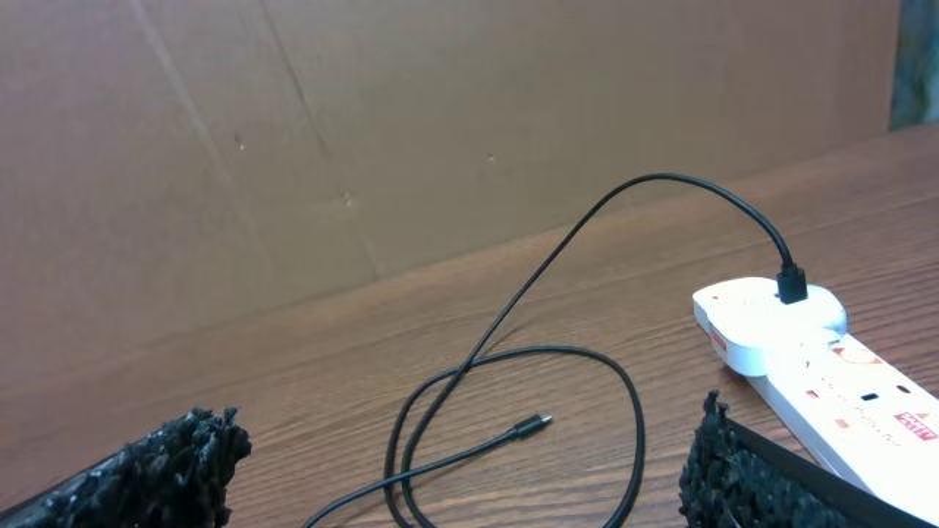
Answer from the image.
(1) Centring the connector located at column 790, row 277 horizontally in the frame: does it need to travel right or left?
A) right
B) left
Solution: B) left
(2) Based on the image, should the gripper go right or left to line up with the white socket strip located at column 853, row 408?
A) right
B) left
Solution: A) right
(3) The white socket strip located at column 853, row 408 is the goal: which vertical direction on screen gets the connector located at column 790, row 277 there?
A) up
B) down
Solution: B) down
